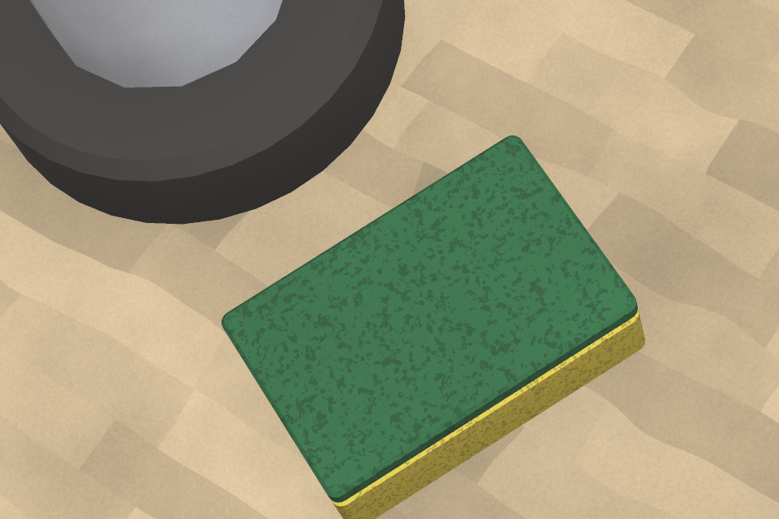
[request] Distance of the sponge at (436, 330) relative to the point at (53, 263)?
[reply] 11.6 centimeters
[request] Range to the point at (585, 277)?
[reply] 58.5 centimeters
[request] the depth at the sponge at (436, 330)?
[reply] 58.7 centimeters
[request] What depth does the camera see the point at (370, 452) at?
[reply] 57.8 centimeters
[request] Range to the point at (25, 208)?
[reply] 65.2 centimeters
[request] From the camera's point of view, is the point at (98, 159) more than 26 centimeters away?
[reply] yes
